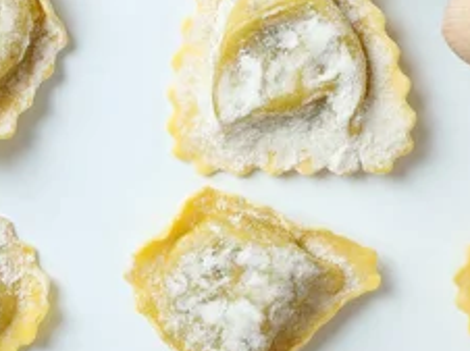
Query: What's the distance to the triangular ravioli at pixel (244, 293) from the camera position?
Result: ~57.7cm
